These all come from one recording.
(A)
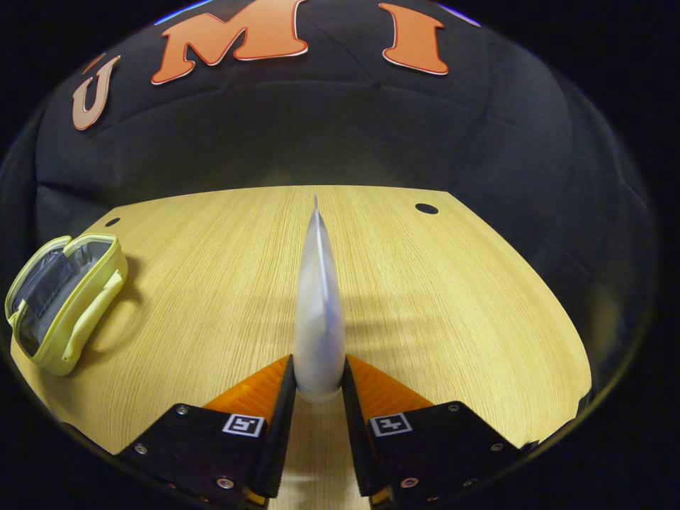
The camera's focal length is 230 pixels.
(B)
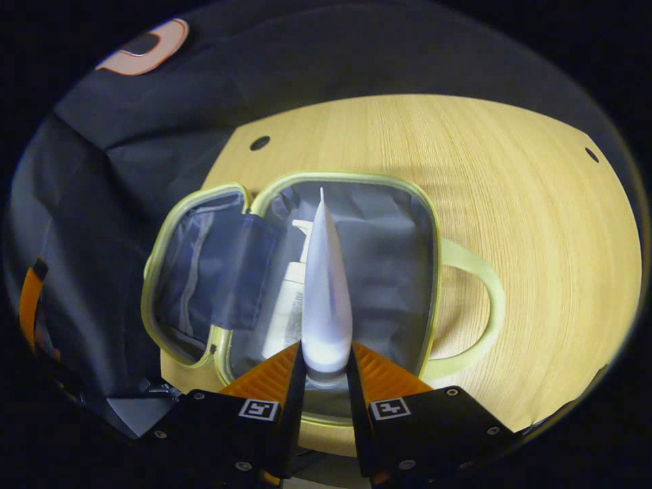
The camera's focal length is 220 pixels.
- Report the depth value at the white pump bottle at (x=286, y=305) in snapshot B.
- roughly 22.1 cm
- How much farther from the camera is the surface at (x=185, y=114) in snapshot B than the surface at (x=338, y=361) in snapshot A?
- 26.7 cm
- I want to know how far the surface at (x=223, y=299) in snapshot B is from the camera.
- roughly 22.0 cm
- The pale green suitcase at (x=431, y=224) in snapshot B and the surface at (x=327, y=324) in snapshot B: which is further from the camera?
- the pale green suitcase at (x=431, y=224) in snapshot B
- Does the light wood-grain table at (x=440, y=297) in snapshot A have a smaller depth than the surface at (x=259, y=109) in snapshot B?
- yes
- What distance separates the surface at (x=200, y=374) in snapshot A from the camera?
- roughly 15.9 cm
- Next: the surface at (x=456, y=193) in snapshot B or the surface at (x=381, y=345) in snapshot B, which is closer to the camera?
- the surface at (x=381, y=345) in snapshot B
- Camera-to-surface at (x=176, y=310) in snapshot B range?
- roughly 28.3 cm
